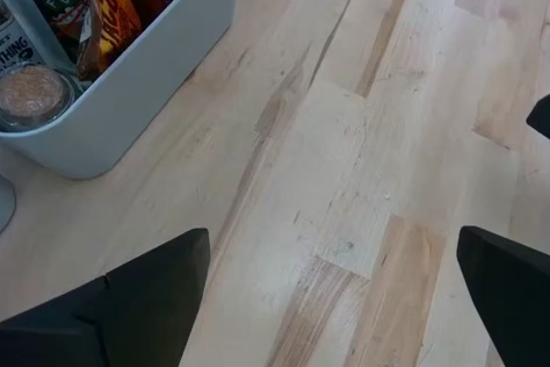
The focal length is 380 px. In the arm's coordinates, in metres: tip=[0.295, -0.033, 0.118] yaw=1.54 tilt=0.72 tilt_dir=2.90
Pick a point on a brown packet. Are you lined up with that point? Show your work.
Brown packet: pixel (110, 29)
Where the gripper would land, going straight down: (279, 281)
Gap right in the image ≈ -0.095 m
Gap up in the image ≈ 0.111 m
Image right, in the arm's axes = (cos(yaw), sin(yaw)) = (cos(1.54), sin(1.54)) = (0.031, 1.000)
Image up, in the arm's axes = (-sin(yaw), cos(yaw)) = (-1.000, 0.031)
Move = gap right * image right + gap up * image up = -0.095 * (0.031, 1.000) + 0.111 * (-1.000, 0.031) = (-0.114, -0.092) m
Target = tip + move = (0.295, -0.033) + (-0.114, -0.092) = (0.181, -0.125) m
Length of the move = sqrt((-0.114)^2 + (-0.092)^2) = 0.146 m
Lined up (within 0.02 m)? 0.146 >= 0.02, so no
